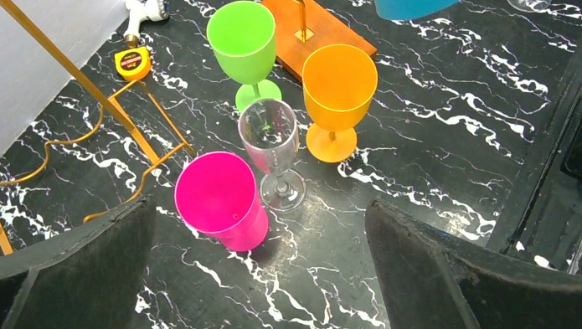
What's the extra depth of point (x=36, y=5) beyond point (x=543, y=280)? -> 44.3 cm.
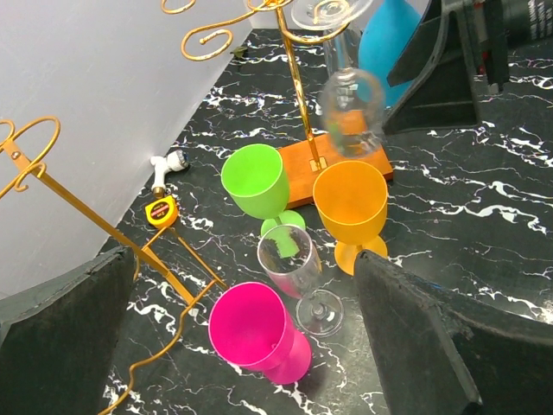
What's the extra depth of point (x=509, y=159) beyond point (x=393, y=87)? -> 14.4 cm.
